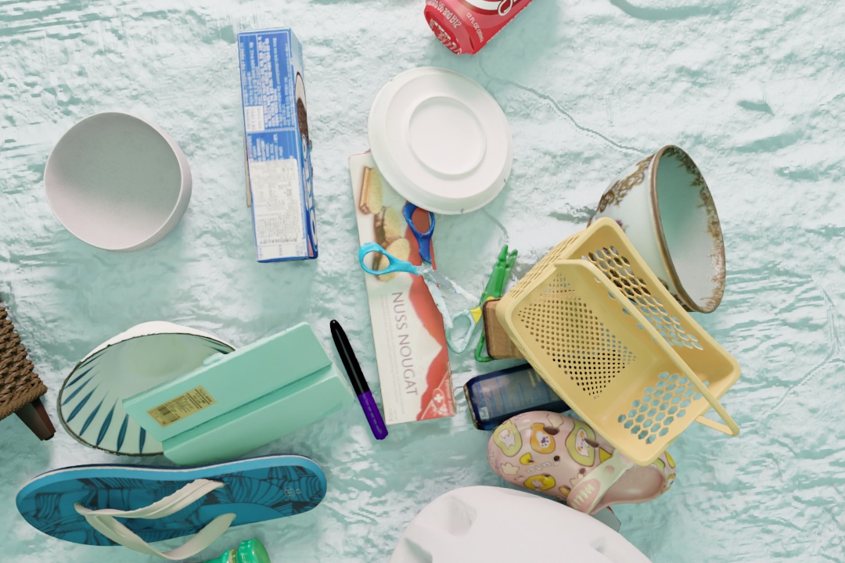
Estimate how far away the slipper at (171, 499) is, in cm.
69.6
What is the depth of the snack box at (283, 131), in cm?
71.5
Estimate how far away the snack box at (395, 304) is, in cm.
72.5
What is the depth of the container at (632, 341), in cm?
60.3
